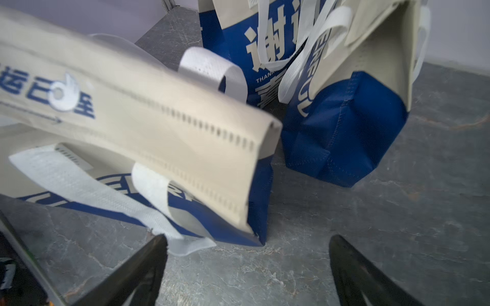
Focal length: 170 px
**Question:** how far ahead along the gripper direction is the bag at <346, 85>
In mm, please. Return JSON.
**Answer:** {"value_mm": 120}

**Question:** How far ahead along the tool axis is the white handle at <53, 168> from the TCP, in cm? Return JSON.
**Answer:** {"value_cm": 1.2}

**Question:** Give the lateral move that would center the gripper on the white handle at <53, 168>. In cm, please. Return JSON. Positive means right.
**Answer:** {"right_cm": -10.1}

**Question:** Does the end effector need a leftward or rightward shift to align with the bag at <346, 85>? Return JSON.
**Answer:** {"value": "right"}

